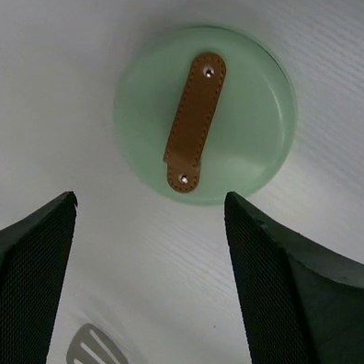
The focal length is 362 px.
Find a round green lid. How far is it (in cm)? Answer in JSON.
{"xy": [205, 110], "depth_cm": 19.6}
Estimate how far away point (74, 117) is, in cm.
24.8
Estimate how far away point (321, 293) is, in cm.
6.6
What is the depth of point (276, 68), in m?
0.194
